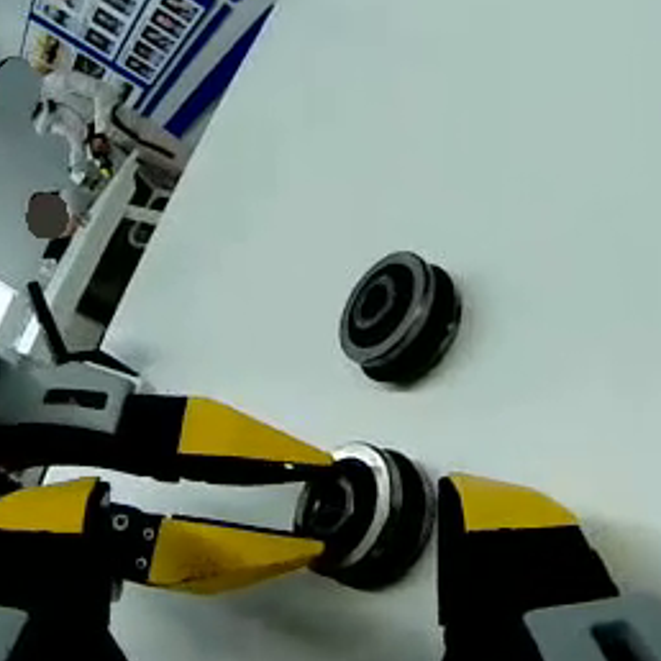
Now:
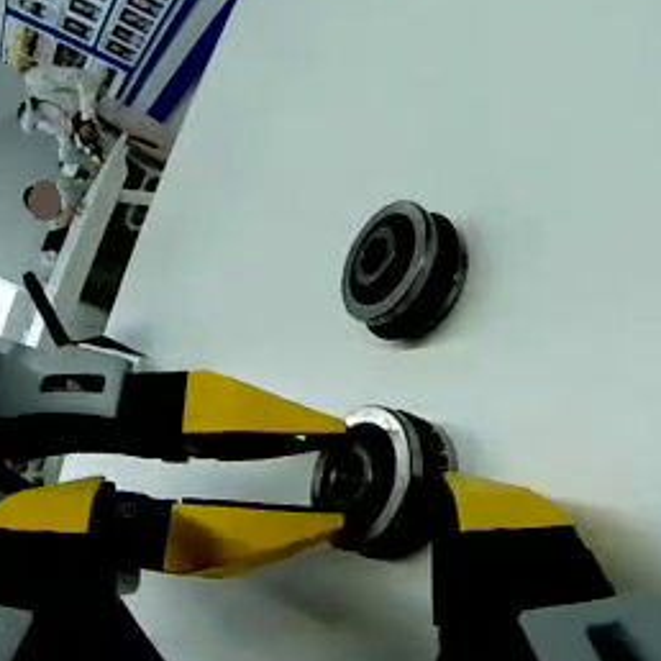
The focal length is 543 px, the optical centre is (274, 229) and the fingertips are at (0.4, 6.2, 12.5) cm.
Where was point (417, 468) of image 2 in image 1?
[397, 501]
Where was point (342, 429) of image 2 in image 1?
[328, 462]
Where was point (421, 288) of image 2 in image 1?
[415, 335]
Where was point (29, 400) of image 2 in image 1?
[31, 410]
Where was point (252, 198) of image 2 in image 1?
[258, 233]
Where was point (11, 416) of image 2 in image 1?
[13, 423]
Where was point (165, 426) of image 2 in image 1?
[161, 446]
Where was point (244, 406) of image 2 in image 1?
[238, 433]
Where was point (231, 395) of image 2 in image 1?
[227, 422]
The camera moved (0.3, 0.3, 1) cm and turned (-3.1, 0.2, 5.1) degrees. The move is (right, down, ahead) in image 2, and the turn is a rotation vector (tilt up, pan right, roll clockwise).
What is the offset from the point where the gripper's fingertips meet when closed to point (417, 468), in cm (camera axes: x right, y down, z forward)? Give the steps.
Match in image 1: (397, 501)
Lens distortion: too large to triangulate
Estimated depth ≈ 12.3 cm
Right of the camera ≈ 3.6 cm
Down from the camera ≈ 6.0 cm
Offset = (right, down, depth) − fingertips = (3.6, 6.0, 12.3) − (0.4, 6.2, 12.5) = (3.2, -0.2, -0.2) cm
Between the fingers? maybe
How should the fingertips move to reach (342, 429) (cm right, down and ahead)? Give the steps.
Match in image 1: (328, 462)
Lens distortion: too large to triangulate
Estimated depth ≈ 14.2 cm
Right of the camera ≈ 1.9 cm
Down from the camera ≈ 5.5 cm
Offset = (right, down, depth) − fingertips = (1.9, 5.5, 14.2) − (0.4, 6.2, 12.5) = (1.5, -0.7, 1.7) cm
Between the fingers? no
